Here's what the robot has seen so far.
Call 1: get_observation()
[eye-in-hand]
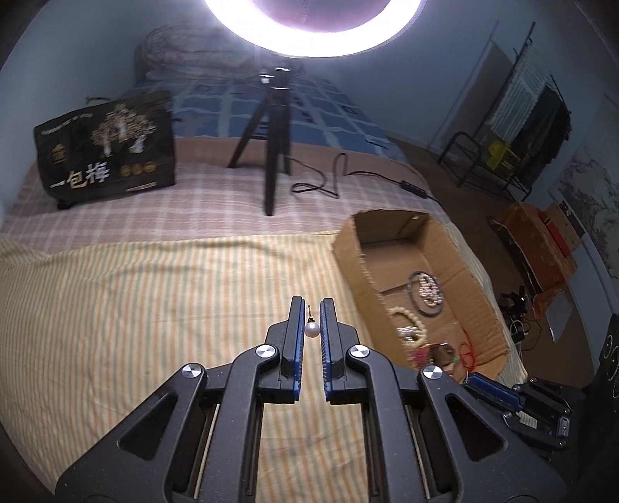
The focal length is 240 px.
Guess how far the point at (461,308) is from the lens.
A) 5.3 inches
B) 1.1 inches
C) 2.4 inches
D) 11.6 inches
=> D) 11.6 inches
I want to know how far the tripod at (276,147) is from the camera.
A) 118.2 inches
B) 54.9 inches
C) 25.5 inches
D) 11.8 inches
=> D) 11.8 inches
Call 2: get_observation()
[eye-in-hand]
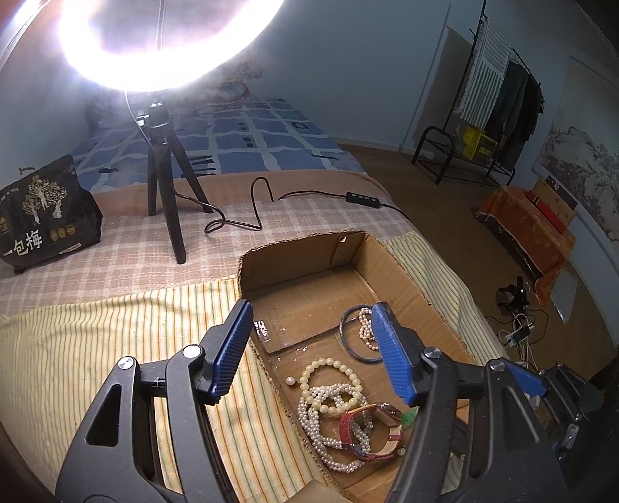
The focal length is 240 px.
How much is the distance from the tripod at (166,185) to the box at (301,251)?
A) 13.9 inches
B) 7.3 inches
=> B) 7.3 inches
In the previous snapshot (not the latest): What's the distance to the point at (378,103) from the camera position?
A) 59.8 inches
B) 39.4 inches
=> A) 59.8 inches
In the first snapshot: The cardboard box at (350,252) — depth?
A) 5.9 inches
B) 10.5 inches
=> B) 10.5 inches
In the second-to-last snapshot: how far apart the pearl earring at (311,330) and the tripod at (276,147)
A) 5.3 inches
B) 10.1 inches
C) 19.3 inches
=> B) 10.1 inches
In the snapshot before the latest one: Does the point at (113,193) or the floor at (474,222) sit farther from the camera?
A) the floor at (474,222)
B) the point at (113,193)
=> A) the floor at (474,222)
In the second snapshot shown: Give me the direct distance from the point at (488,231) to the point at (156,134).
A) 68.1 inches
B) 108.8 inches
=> A) 68.1 inches
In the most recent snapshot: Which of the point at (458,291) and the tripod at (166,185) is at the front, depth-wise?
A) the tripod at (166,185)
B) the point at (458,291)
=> A) the tripod at (166,185)
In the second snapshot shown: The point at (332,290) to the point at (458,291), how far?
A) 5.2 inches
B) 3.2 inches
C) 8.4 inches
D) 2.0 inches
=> C) 8.4 inches
